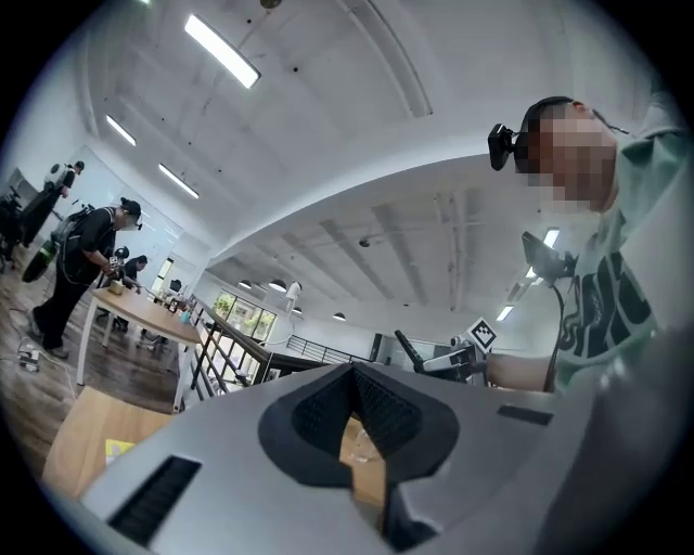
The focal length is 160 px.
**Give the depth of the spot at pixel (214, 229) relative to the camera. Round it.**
~3.9m

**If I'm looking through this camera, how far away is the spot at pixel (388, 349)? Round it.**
~7.1m

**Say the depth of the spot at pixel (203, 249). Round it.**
~3.9m

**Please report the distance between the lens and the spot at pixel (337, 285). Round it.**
~6.8m

